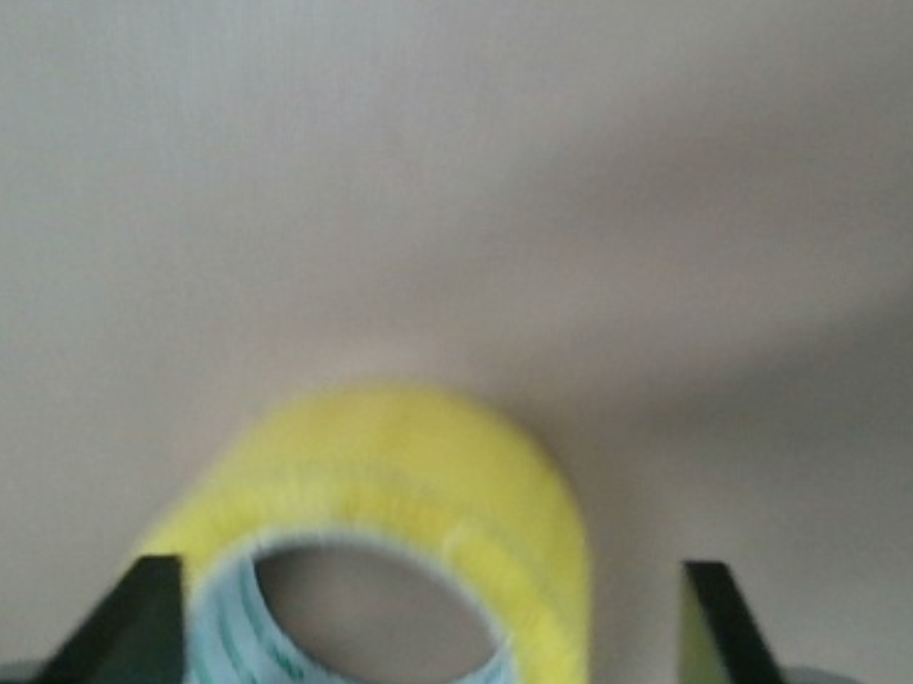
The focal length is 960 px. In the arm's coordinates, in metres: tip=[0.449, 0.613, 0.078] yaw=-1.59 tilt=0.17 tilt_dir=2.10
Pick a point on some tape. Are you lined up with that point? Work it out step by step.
Tape: pixel (447, 514)
Where the gripper would land: (478, 489)
Gap right in the image ≈ -0.005 m
Gap up in the image ≈ -0.002 m
Image right, in the arm's axes = (cos(yaw), sin(yaw)) = (cos(-1.59), sin(-1.59)) = (-0.019, -1.000)
Image up, in the arm's axes = (-sin(yaw), cos(yaw)) = (1.000, -0.019)
Move = gap right × image right + gap up × image up = -0.005 × (-0.019, -1.000) + (-0.002) × (1.000, -0.019) = (-0.002, 0.005) m
New position = tip + move = (0.449, 0.613) + (-0.002, 0.005) = (0.447, 0.618) m
Distance to move = √((-0.002)² + 0.005²) = 0.005 m
Lined up (within 0.02 m)? 0.005 < 0.02, so yes
